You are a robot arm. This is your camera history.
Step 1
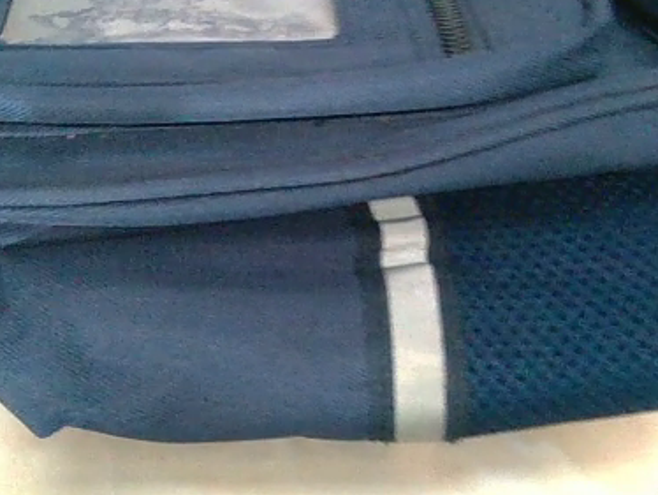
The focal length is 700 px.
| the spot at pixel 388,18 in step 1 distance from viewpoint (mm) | 164 |
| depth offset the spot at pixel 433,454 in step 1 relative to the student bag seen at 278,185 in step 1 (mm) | 28 |
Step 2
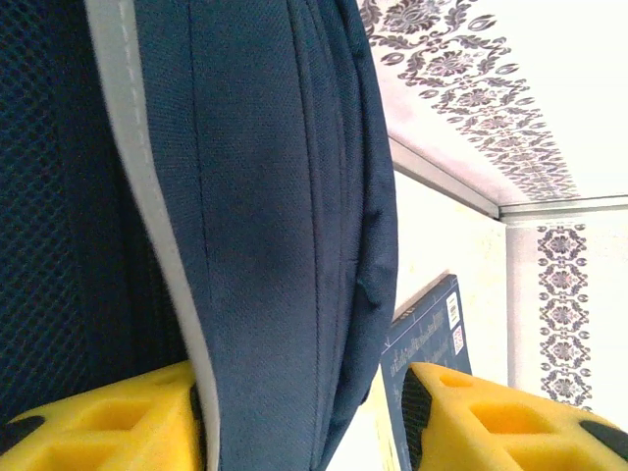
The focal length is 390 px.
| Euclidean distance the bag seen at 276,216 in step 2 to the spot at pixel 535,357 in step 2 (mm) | 732 |
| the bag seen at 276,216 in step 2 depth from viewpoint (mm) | 93 |
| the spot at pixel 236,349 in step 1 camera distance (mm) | 143 |
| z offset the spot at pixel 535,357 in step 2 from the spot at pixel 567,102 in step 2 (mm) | 360 |
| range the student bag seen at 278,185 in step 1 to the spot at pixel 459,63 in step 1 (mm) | 48 |
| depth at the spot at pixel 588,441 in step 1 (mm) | 165 |
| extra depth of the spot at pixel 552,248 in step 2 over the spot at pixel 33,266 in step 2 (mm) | 589 |
